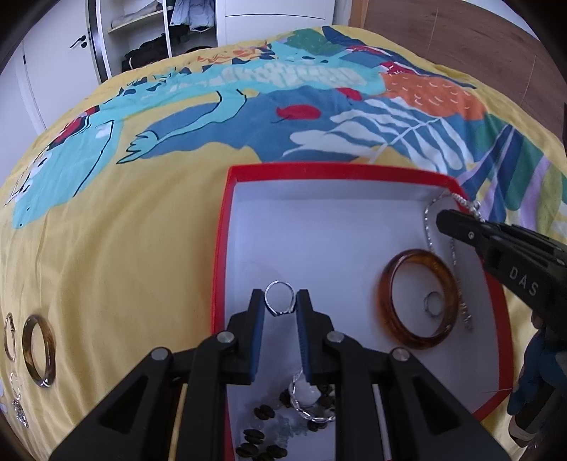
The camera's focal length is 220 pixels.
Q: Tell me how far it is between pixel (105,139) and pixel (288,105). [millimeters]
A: 311 millimeters.
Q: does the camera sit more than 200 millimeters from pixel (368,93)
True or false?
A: True.
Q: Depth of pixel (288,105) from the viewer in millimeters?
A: 276 millimeters.
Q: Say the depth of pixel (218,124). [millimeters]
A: 238 millimeters.
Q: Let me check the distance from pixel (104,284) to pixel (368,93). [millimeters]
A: 497 millimeters.
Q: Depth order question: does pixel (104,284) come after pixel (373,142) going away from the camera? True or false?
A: False.
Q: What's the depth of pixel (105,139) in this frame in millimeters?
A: 249 millimeters.
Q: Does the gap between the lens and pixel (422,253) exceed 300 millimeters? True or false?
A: False.
